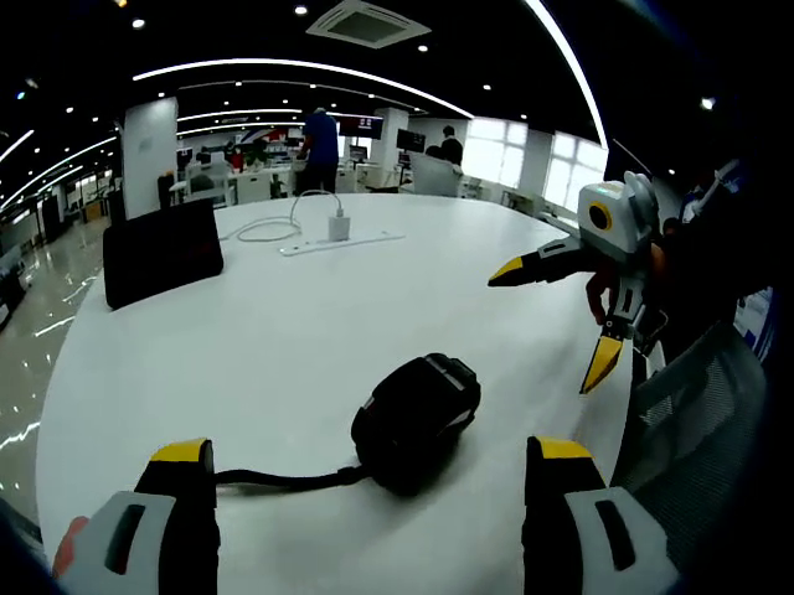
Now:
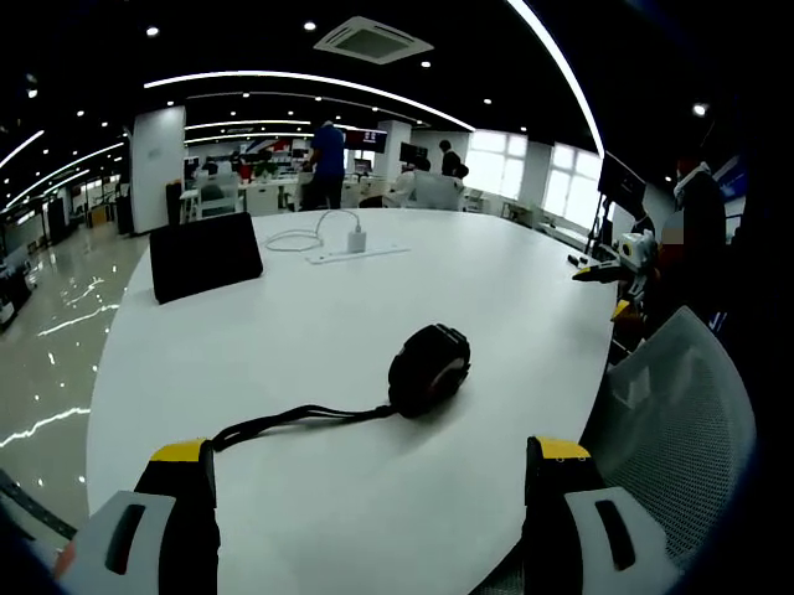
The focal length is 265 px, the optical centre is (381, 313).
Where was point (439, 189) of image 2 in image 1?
[438, 176]
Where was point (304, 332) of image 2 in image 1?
[258, 346]
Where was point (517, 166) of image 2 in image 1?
[517, 155]
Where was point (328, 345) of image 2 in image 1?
[285, 364]
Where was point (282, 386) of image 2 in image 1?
[221, 423]
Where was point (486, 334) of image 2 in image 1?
[494, 344]
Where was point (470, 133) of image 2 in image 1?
[469, 120]
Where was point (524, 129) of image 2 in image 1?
[524, 117]
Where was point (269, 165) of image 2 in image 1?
[263, 154]
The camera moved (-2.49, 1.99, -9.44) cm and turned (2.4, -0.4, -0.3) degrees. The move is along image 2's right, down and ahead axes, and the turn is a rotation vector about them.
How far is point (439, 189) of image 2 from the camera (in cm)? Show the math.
Match in image 1: (438, 176)
Lens distortion: too large to triangulate
Depth by eye ≈ 172.1 cm
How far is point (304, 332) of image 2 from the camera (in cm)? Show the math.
Match in image 1: (258, 346)
Lens distortion: too large to triangulate
Depth by eye ≈ 35.9 cm
